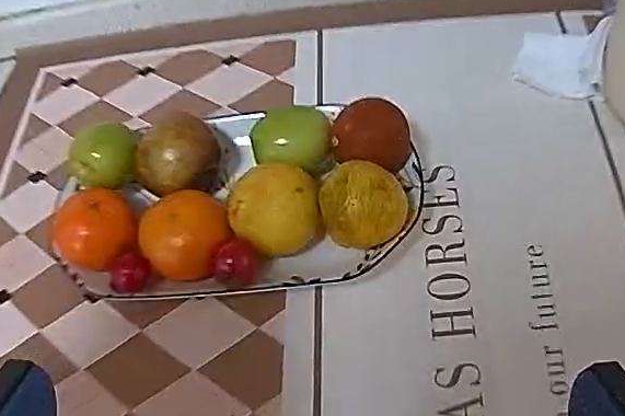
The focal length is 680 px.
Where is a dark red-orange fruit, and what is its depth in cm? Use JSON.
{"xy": [373, 133], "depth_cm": 45.4}
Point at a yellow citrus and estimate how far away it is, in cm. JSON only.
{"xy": [276, 207], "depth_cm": 42.9}
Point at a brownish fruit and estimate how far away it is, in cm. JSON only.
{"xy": [180, 153], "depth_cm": 47.2}
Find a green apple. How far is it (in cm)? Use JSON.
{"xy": [100, 153], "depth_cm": 48.2}
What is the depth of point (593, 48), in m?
0.516
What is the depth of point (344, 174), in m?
0.430
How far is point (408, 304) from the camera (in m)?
0.441
